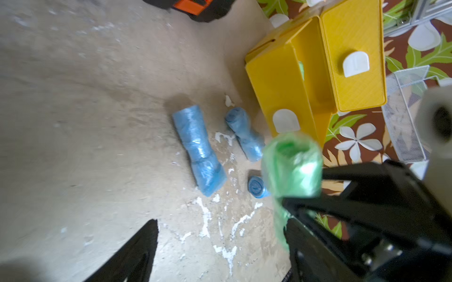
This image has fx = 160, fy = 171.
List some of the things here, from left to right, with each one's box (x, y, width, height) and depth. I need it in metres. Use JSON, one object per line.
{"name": "blue plastic bottle", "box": [173, 105, 54, 92], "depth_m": 0.199}
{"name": "blue plastic bottle", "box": [225, 107, 40, 55], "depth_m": 0.291}
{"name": "yellow plastic box", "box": [245, 0, 142, 147], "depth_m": 0.198}

